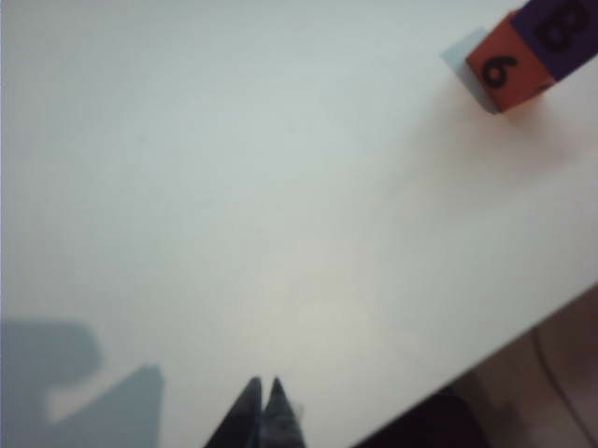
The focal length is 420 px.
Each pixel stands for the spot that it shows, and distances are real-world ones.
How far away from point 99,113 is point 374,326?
0.20 m

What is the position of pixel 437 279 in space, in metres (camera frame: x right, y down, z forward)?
(0.084, 0.035, 0.273)

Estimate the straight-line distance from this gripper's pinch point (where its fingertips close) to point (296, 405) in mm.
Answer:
150

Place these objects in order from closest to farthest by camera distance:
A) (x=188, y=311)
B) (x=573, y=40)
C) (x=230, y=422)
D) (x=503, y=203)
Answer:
(x=230, y=422)
(x=188, y=311)
(x=573, y=40)
(x=503, y=203)

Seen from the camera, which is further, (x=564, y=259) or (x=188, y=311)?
(x=564, y=259)

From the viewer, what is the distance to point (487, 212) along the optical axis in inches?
11.63

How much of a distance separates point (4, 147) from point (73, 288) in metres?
0.09

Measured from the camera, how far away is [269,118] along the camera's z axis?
0.27m

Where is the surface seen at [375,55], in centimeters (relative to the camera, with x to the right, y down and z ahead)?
(4.9, -12.2, 30.5)

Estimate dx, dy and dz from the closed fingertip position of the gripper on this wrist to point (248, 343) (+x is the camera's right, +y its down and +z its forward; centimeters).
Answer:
(-2.3, 2.8, 14.0)

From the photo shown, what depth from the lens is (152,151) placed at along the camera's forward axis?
0.813 ft

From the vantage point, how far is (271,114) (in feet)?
0.90

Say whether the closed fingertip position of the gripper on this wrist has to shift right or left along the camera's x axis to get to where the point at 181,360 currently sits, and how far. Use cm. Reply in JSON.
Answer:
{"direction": "left", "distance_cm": 5.7}

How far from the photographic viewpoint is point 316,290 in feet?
0.82

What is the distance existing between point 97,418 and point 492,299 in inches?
9.43

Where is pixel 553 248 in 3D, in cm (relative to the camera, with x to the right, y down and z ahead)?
(17.4, 1.7, 30.1)

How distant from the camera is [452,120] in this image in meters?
0.31

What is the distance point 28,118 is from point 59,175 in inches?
1.48

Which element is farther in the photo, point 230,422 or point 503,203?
point 503,203

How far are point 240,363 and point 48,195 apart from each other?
13.7 centimetres

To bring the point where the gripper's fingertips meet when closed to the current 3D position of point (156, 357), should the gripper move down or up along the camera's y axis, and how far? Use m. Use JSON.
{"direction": "down", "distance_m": 0.031}

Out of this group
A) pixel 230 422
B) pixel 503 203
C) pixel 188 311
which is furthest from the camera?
pixel 503 203

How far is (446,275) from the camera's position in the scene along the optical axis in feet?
0.90

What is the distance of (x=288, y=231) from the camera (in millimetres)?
256

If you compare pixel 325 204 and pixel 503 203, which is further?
pixel 503 203

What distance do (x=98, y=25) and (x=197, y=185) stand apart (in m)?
0.12

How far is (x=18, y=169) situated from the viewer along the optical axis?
0.23 metres
